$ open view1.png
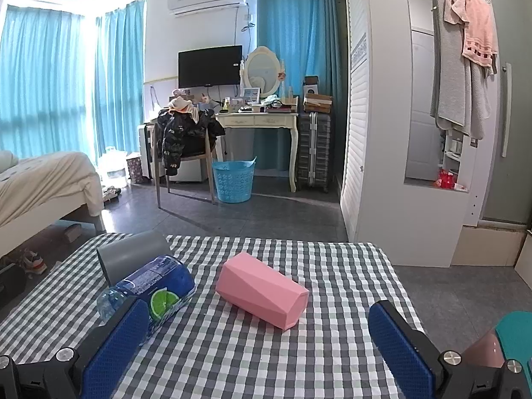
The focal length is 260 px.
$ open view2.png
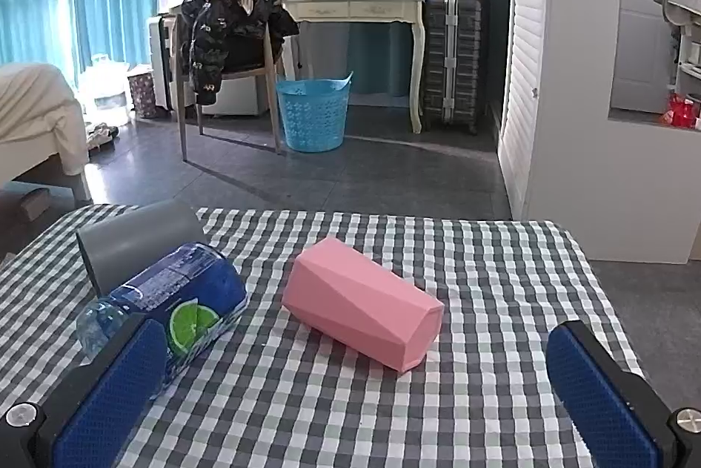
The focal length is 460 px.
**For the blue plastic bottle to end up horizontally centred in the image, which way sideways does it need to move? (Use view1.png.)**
Right.

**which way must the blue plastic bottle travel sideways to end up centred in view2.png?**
Right.

